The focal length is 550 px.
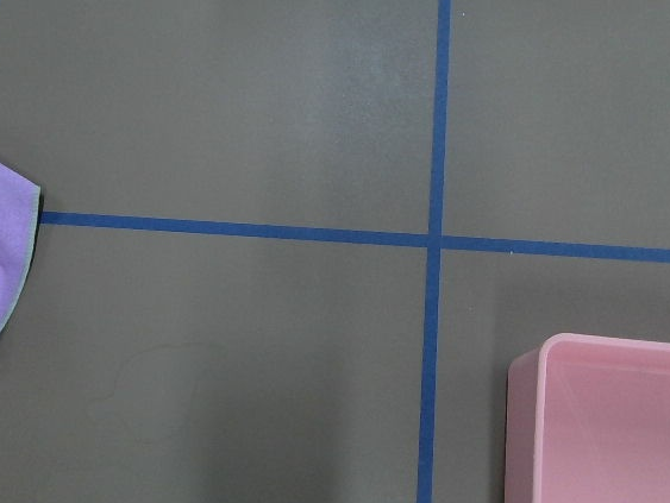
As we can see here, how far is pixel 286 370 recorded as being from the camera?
406 millimetres

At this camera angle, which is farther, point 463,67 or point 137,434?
point 463,67

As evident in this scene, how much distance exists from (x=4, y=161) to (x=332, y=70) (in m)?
0.283

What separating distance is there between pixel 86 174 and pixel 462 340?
0.326 m

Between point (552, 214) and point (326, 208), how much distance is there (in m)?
0.172

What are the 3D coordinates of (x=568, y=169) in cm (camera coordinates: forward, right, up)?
(42.7, 18.0, 6.3)

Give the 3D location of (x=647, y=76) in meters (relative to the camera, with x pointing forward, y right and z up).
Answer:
(0.440, 0.249, 0.139)

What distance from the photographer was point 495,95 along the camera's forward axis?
443 mm

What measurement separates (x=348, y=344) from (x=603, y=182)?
9.10 inches

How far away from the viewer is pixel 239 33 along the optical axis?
0.465 metres

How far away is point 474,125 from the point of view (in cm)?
43.8

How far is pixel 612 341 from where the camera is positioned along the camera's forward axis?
0.300 meters

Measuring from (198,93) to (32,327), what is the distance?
8.97 inches

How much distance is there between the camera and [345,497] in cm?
38.7

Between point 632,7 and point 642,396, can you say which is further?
point 632,7

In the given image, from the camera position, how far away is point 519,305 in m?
0.408

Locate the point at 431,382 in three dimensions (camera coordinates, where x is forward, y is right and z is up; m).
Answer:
(0.400, 0.070, -0.095)

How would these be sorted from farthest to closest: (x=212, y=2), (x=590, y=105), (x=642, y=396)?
(x=212, y=2) → (x=590, y=105) → (x=642, y=396)

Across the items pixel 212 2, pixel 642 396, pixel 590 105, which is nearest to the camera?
pixel 642 396

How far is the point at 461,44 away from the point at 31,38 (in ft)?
1.216

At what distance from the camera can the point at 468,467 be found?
1.269ft

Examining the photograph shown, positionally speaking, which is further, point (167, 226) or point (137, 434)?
point (167, 226)

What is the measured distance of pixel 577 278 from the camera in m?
0.410
